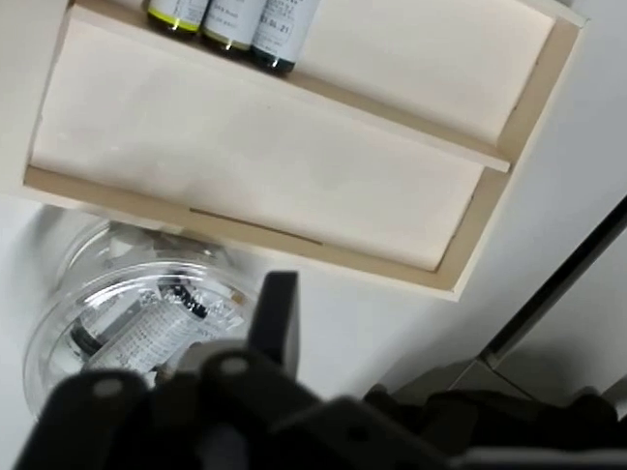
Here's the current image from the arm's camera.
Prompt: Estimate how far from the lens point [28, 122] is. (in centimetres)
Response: approx. 32.7 centimetres

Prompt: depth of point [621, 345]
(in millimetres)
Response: approx. 518 millimetres

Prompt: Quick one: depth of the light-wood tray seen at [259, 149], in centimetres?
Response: approx. 38.1 centimetres

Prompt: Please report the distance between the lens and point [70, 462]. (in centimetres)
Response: approx. 9.3 centimetres

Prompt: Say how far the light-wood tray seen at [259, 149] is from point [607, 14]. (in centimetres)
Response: approx. 21.7 centimetres

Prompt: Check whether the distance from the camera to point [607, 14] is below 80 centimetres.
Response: yes

